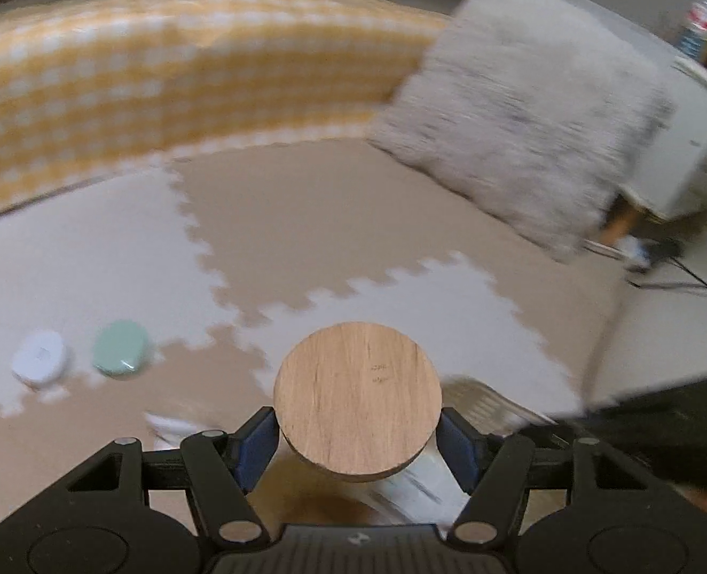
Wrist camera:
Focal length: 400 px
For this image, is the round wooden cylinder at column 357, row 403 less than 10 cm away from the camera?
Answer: Nope.
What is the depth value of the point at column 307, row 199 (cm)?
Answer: About 48.3 cm.
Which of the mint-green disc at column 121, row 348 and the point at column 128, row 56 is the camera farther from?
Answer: The point at column 128, row 56.
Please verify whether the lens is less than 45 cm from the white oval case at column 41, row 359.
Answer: Yep.
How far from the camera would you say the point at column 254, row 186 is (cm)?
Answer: About 48.0 cm.
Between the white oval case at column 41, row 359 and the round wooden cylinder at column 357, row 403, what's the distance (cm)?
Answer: About 28.9 cm.
